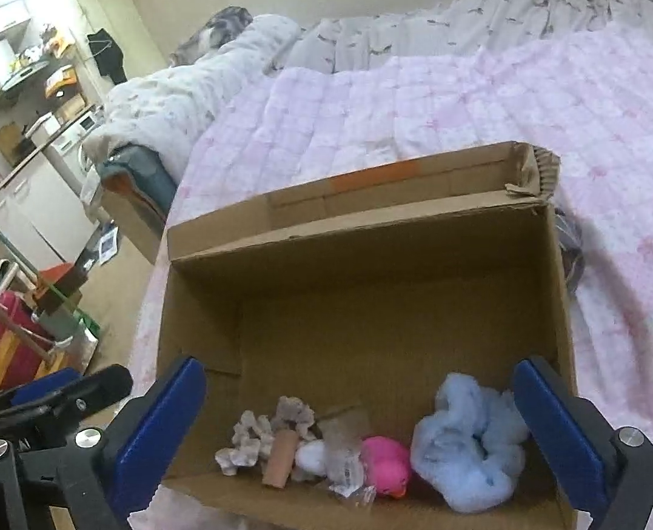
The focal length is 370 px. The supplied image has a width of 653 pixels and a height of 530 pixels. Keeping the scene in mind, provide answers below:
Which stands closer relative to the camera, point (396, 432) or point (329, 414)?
point (396, 432)

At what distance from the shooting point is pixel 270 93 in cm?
79.2

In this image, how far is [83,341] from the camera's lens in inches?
55.64

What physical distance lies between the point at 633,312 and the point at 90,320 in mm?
1915

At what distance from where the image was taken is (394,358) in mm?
286

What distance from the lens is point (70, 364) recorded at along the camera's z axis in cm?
133.5

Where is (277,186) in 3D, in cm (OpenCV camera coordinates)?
(-8.3, -13.2, 61.8)

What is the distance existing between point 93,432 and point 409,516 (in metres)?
0.196

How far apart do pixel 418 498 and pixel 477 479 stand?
2.33 inches

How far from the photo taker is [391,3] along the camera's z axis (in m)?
1.295

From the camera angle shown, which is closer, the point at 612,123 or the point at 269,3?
the point at 612,123

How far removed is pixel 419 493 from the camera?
22.4 cm

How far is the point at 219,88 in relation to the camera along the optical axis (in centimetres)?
78.0

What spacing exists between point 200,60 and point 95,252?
1.876 meters

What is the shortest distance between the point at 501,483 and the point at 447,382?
0.249 feet

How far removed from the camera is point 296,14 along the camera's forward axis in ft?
4.507

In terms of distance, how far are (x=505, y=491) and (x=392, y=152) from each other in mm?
467

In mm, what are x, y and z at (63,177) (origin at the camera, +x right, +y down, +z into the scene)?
(-2021, -633, 2273)

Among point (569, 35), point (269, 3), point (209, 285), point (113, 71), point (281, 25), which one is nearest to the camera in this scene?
point (209, 285)

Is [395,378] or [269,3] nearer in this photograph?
[395,378]

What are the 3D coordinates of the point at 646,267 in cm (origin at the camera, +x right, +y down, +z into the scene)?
(27.9, 0.5, 23.8)

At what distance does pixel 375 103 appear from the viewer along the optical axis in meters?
0.689

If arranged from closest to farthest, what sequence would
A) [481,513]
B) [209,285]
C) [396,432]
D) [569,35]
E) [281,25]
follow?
1. [481,513]
2. [396,432]
3. [209,285]
4. [569,35]
5. [281,25]
